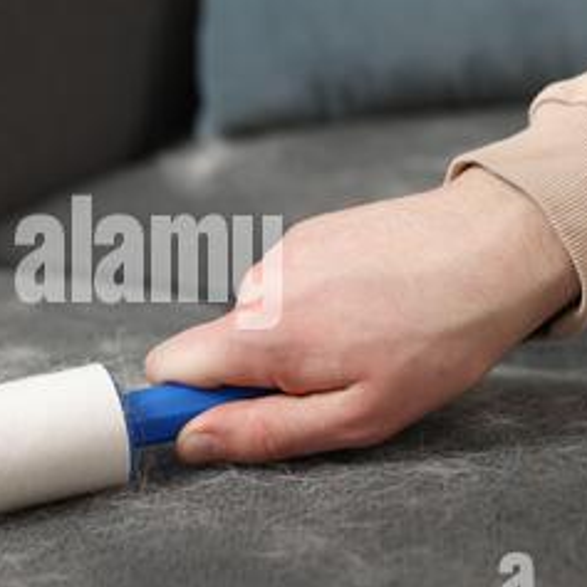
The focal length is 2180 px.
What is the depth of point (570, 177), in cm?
78.9
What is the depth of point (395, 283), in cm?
77.4
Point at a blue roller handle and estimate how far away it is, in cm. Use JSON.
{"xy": [174, 409], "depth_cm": 77.2}
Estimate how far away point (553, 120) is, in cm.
81.5
